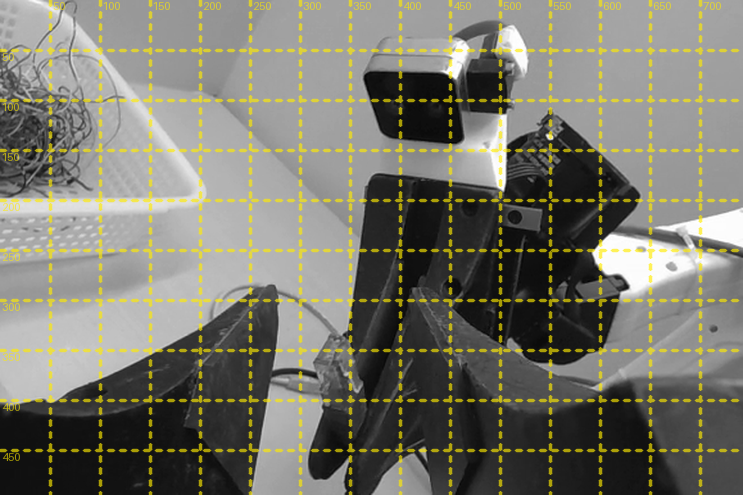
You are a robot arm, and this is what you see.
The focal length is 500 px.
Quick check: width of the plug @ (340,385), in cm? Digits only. 1.4
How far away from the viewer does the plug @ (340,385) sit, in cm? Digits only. 15.2
